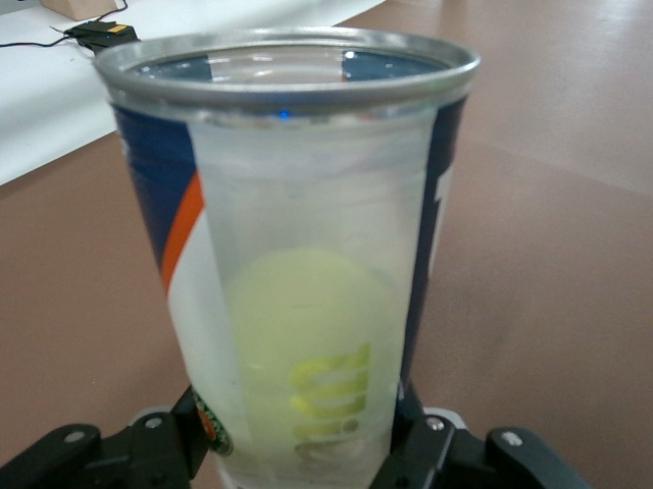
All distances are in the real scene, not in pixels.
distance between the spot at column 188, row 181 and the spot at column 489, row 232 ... 303 mm.
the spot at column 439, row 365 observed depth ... 251 mm.
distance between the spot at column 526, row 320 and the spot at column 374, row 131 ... 247 mm.
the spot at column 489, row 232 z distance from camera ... 332 mm.
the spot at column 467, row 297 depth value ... 287 mm.
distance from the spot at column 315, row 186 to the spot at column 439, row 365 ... 210 mm.
